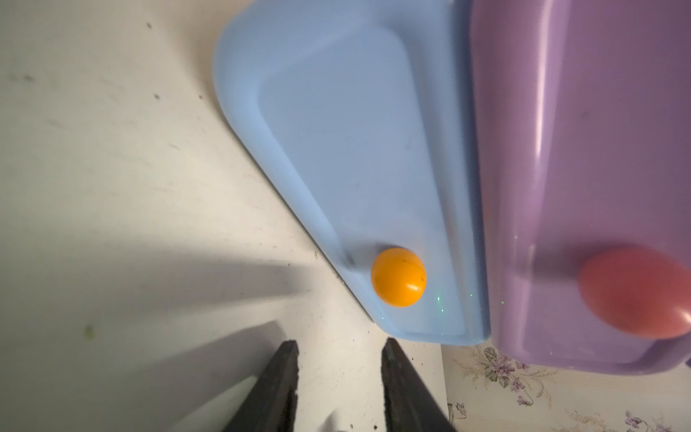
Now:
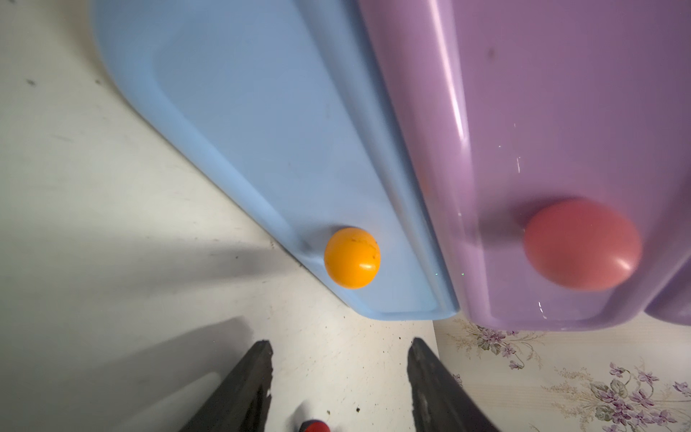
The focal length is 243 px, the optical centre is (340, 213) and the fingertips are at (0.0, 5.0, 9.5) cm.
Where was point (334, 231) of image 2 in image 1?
[382, 250]
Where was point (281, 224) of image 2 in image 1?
[331, 237]
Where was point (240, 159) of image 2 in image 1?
[311, 174]
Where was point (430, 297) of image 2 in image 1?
[460, 322]
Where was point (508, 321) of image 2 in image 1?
[538, 356]
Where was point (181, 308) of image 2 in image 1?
[237, 310]
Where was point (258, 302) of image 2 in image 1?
[303, 310]
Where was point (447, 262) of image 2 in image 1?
[490, 291]
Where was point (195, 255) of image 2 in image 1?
[258, 259]
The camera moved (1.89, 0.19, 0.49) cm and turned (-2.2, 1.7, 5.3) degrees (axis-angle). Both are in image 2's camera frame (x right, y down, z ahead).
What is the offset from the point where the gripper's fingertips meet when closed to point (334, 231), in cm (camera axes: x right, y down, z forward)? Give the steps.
In image 1: (382, 250)
Lens distortion: small
Corrected for the turn = (382, 250) rotated by (2.2, -1.7, -5.3) degrees = (377, 237)
Shift in x = 377 - 334 = 43 px
Pixels from centre = 377 - 340 = 37 px
Depth = (focal length · move right - pixels from centre · move ahead) / shift = (243 · 1.89 - 37 · 0.49) / 43 = (459.27 - 18.13) / 43 = 441.14 / 43 = 10.3 cm
Right of the camera = (x - centre x) · depth / focal length = (334 - 340) · 10.3 / 243 = -0.3 cm
Down from the camera = (y - centre y) · depth / focal length = (231 - 213) · 10.3 / 243 = 0.8 cm
From the fingertips = (right, down, depth) - fingertips = (-0.3, 0.8, 10.3) - (0.0, 5.0, 9.5) = (-0.3, -4.2, 0.8) cm
If I closed now, would that point be between the fingertips? no
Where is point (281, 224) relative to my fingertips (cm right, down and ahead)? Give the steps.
In image 1: (331, 237)
Lens distortion: small
Corrected for the turn = (331, 237) rotated by (2.2, -1.7, -5.3) degrees = (326, 229)
Shift in x = 326 - 281 = 45 px
Pixels from centre = 326 - 340 = -14 px
Depth = (focal length · move right - pixels from centre · move ahead) / shift = (243 · 1.89 - (-14) · 0.49) / 45 = (459.27 - (-6.86)) / 45 = 466.13 / 45 = 10.4 cm
Right of the camera = (x - centre x) · depth / focal length = (281 - 340) · 10.4 / 243 = -2.5 cm
Down from the camera = (y - centre y) · depth / focal length = (224 - 213) · 10.4 / 243 = 0.5 cm
From the fingertips = (right, down, depth) - fingertips = (-2.5, 0.5, 10.4) - (0.0, 5.0, 9.5) = (-2.5, -4.5, 0.9) cm
If I closed now, would that point be between the fingertips? no
